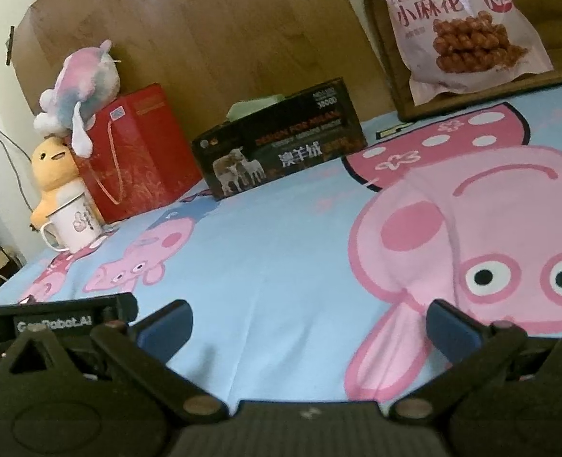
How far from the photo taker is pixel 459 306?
0.488 ft

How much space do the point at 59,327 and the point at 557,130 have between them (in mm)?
372

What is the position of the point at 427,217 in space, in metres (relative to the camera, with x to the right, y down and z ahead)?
(0.094, -0.007, 0.217)

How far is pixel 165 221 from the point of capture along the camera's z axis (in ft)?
1.542

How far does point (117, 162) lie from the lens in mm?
549

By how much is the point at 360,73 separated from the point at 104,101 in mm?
440

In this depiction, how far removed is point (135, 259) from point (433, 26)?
0.471m

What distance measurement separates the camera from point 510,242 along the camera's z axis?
0.535 feet

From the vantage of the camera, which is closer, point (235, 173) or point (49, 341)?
point (49, 341)

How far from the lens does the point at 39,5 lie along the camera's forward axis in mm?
552

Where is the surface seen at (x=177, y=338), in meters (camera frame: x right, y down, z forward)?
(-0.039, 0.041, 0.127)

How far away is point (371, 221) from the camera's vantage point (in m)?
0.243

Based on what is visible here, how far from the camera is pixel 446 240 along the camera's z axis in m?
0.190

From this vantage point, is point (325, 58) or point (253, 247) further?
point (325, 58)

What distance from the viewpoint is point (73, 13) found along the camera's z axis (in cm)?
55.4

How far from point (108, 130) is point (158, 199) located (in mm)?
145

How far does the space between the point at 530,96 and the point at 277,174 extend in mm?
318

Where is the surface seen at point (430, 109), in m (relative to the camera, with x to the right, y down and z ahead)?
(0.183, -0.148, 0.399)

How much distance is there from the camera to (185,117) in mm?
620

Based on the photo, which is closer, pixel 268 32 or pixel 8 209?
pixel 268 32

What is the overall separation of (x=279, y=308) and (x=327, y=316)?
35mm

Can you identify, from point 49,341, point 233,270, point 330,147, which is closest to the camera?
point 49,341

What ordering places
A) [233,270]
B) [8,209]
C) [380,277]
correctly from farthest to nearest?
[8,209]
[233,270]
[380,277]
